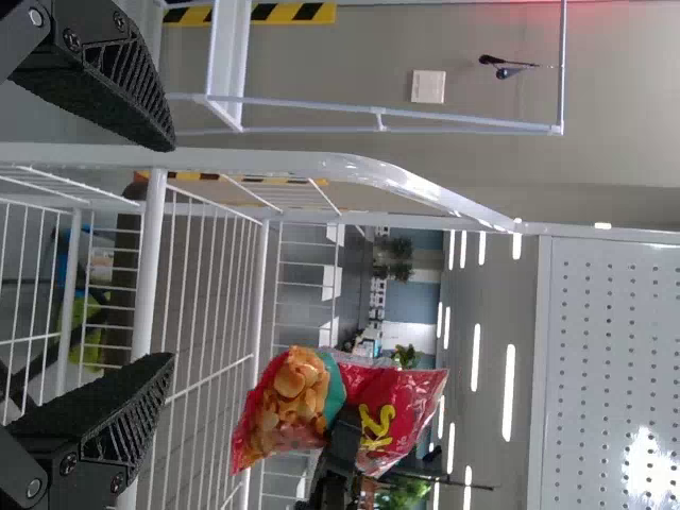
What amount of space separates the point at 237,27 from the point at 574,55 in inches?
48.14

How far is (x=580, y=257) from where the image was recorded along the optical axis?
1.620 feet

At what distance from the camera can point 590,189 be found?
4.968ft

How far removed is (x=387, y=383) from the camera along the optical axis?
42.4cm

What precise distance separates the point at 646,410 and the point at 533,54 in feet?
4.666

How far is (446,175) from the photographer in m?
1.525

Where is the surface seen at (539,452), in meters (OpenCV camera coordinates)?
(0.234, 0.236, 0.485)

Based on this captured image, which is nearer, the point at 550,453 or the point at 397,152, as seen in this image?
the point at 550,453

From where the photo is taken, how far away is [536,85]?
150.1cm

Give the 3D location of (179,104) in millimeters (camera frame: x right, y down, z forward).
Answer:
(-660, -604, 1712)

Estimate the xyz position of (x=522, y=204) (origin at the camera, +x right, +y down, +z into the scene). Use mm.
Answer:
(803, -204, 1826)

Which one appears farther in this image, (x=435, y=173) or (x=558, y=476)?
(x=435, y=173)

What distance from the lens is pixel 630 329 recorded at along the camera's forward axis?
0.482 m

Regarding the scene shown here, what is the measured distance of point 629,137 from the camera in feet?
4.719

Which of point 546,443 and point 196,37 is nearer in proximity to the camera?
point 546,443

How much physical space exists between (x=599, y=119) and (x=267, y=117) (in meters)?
1.221

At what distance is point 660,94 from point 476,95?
24.30 inches

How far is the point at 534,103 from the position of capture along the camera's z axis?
1.496 metres

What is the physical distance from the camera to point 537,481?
483mm

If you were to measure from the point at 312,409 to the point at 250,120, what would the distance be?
1.472 m

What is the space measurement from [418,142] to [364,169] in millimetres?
1342
